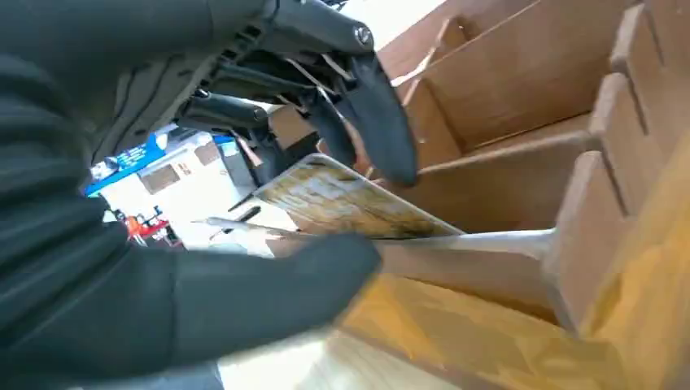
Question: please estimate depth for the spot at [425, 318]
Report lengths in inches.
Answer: 5.1 inches

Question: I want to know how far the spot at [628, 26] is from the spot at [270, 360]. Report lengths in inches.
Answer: 9.4 inches

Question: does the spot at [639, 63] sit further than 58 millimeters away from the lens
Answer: yes

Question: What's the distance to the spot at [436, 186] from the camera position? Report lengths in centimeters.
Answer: 12.9 centimeters

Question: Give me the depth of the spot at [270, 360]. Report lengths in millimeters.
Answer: 229 millimeters

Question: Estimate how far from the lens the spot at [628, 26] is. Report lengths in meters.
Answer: 0.094 meters

